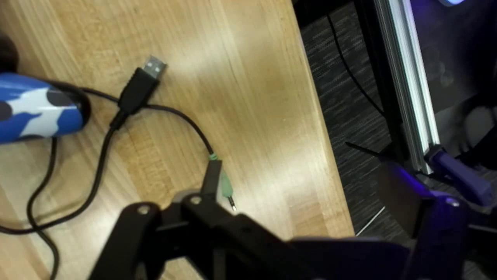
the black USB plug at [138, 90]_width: 1.7 cm.
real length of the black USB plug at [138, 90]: 5.6 cm.
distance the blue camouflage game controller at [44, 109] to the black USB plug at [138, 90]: 5.3 cm.
